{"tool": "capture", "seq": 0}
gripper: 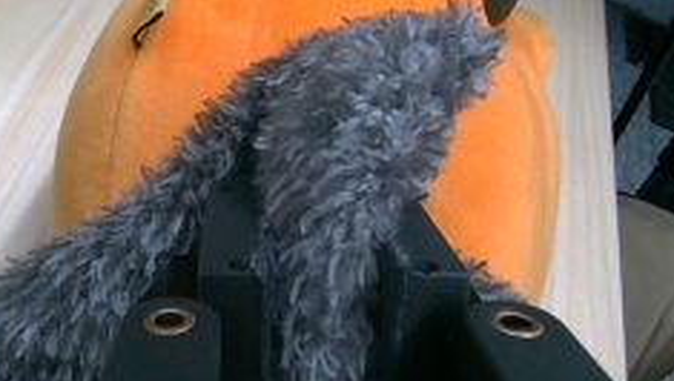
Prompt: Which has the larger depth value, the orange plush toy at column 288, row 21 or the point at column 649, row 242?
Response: The point at column 649, row 242

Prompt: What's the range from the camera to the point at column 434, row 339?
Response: Around 7.9 centimetres

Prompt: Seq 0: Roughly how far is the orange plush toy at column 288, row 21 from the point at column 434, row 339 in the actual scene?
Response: Around 7.8 centimetres

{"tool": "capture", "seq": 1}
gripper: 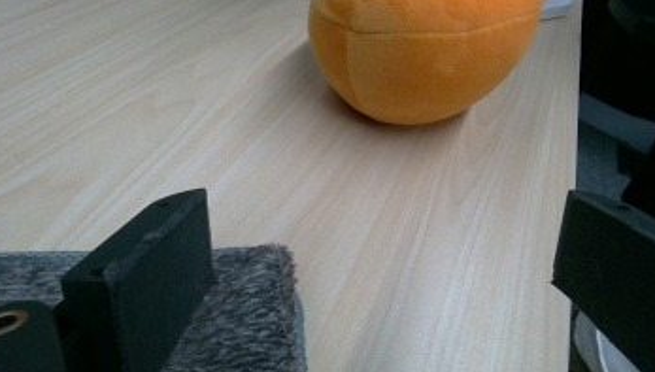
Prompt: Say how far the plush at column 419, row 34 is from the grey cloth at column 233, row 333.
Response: Around 15.3 centimetres

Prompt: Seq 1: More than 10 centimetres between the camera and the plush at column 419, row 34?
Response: Yes

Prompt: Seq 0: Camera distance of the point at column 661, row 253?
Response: Around 38.2 centimetres

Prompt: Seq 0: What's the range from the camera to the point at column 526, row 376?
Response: Around 6.6 centimetres

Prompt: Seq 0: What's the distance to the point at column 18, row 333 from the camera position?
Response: Around 8.0 centimetres

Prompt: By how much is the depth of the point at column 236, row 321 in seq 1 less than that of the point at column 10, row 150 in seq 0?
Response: 5.3 centimetres

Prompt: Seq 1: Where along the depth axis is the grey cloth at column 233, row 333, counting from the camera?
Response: Around 13.8 centimetres

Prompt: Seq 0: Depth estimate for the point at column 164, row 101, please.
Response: Around 12.6 centimetres

